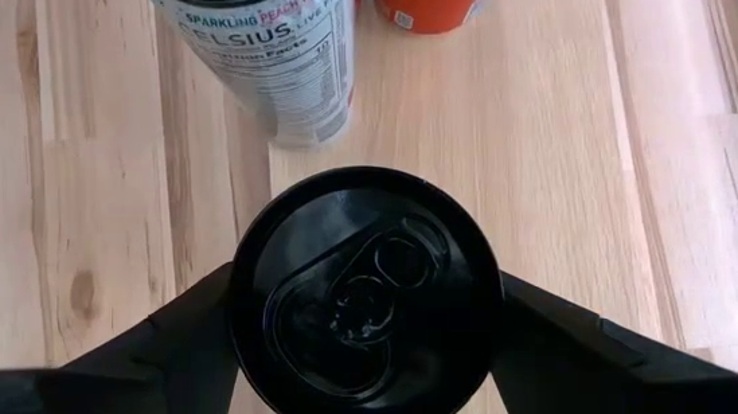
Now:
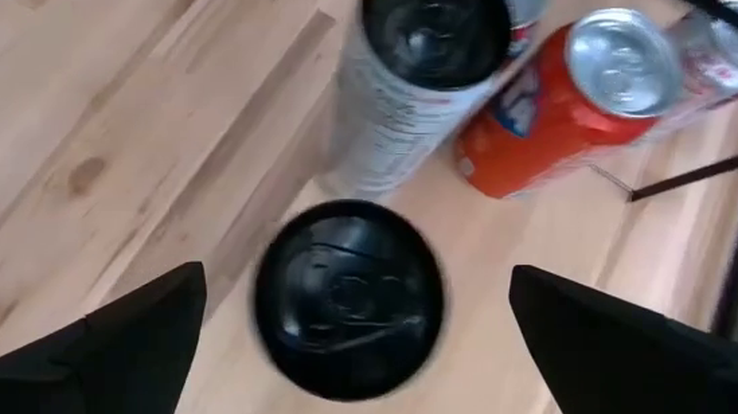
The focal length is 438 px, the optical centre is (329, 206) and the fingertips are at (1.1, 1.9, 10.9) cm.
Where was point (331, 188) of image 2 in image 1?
[291, 144]
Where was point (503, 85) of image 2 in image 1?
out of view
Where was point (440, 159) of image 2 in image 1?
[372, 32]
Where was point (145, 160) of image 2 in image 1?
[122, 240]
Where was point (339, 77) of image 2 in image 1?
[193, 49]
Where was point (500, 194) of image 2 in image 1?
[458, 20]
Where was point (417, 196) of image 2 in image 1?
[378, 85]
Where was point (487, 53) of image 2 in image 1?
out of view
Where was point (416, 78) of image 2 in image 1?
out of view
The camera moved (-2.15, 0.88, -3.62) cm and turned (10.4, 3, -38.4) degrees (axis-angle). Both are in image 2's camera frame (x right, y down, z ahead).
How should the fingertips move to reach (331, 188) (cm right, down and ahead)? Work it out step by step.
Same point in image 1: (291, 144)
Lens distortion: small
Without the rotation = (291, 144) rotated by (-10.4, -3, 38.4) degrees = (291, 201)
Disparity in x = 291 - 331 = -40 px
Pixels from centre = 291 - 329 = -38 px
Depth = (focal length × move right - pixels from centre × move ahead) / disparity = (438 × (-2.15) - (-38) × (-3.62)) / (-40) = (-941.7 - 137.56) / (-40) = -1079.26 / (-40) = 27.0 cm
Right of the camera = (x - centre x) × depth / focal length = (331 - 329) × 27.0 / 438 = 0.1 cm
Down from the camera = (y - centre y) × depth / focal length = (188 - 206) × 27.0 / 438 = -1.1 cm
Offset = (right, down, depth) - fingertips = (0.1, -1.1, 27.0) - (1.1, 1.9, 10.9) = (-1.0, -3.0, 16.1) cm
Between the fingers? no
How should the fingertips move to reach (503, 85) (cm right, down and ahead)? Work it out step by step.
Same point in image 1: out of view, so can't triangulate
Depth ≈ 23.8 cm
Right of the camera = (x - centre x) × depth / focal length = (503 - 329) × 23.8 / 438 = 9.5 cm
Down from the camera = (y - centre y) × depth / focal length = (85 - 206) × 23.8 / 438 = -6.6 cm
Offset = (right, down, depth) - fingertips = (9.5, -6.6, 23.8) - (1.1, 1.9, 10.9) = (8.4, -8.5, 12.9) cm
Between the fingers? no
